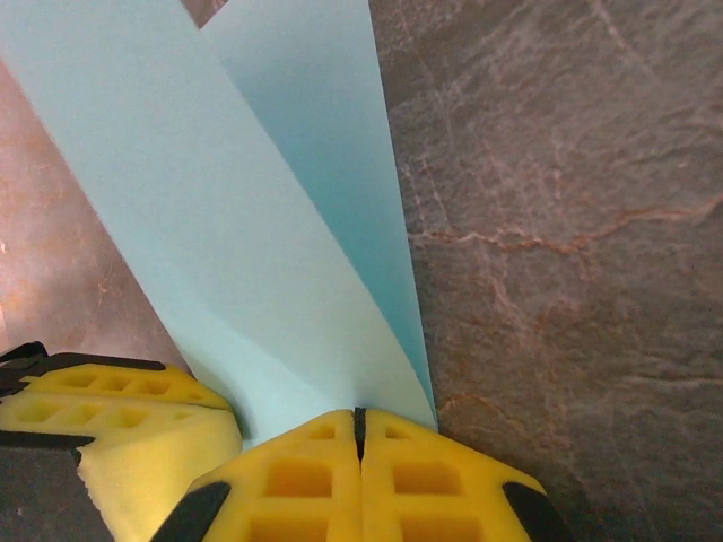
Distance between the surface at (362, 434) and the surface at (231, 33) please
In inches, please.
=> 3.6 in
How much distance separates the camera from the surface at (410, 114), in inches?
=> 2.9 in
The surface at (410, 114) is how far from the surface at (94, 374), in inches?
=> 5.2 in
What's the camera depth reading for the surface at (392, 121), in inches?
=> 3.0 in
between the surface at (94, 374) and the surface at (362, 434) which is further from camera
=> the surface at (94, 374)
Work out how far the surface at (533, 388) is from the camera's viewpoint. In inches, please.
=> 2.6 in
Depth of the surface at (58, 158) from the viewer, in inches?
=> 9.1 in
